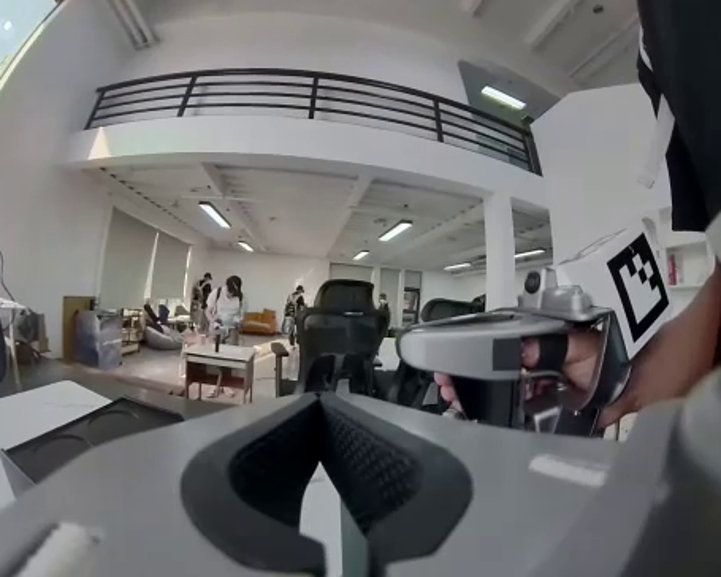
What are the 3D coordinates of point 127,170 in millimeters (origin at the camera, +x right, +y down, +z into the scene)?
(-3149, -1647, 2115)

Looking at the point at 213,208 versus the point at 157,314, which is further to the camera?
the point at 157,314

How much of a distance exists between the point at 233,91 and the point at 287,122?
1006 millimetres

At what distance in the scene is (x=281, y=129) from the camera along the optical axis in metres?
1.972

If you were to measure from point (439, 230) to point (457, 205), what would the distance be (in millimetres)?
920

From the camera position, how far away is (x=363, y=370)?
4.311ft

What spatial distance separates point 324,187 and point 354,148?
102.9 cm

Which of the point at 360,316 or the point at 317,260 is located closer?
the point at 360,316

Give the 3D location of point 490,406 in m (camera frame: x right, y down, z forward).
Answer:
(0.099, 0.088, 0.165)

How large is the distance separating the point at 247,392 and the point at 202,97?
3332 millimetres

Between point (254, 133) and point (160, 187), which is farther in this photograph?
point (160, 187)

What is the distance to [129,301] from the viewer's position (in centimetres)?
309.7

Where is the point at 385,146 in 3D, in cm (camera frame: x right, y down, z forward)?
(29.3, -142.4, 220.9)

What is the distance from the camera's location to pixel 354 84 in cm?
235.6

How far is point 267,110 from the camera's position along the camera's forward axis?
7.031 feet

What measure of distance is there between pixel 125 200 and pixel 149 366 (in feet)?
9.128

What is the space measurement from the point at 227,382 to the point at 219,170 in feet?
8.403

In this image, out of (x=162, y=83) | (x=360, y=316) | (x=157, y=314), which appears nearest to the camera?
(x=360, y=316)

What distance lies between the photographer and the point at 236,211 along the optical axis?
3.571 meters

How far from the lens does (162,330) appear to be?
3893 millimetres

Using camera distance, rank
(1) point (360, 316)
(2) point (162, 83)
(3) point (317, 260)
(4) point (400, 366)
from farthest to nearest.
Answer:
(3) point (317, 260) > (2) point (162, 83) > (4) point (400, 366) > (1) point (360, 316)

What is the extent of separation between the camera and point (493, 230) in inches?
101.97

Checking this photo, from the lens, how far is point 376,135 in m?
2.179
